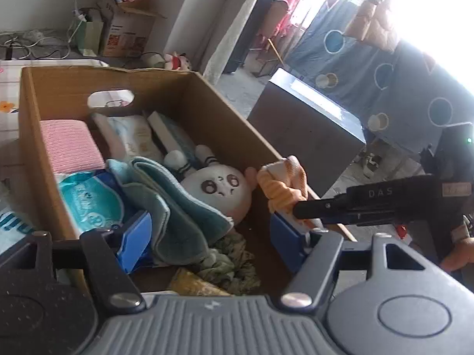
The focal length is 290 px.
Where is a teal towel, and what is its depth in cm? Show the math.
Position in the image: (185, 226)
Edge pixels: (117, 180), (208, 252)
Apparent size = √((208 − 117)² + (252 − 180)²) = 116 px
Actual size ≈ 13.1 cm
Depth = focal length × actual size ÷ apparent size = 290 × 13.1 ÷ 116 = 32.8 cm
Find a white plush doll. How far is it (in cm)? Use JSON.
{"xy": [220, 185], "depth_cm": 35.2}
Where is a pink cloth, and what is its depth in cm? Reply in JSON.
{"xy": [71, 147], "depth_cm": 34.9}
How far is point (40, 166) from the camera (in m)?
0.212
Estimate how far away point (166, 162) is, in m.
0.389
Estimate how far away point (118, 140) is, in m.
0.391
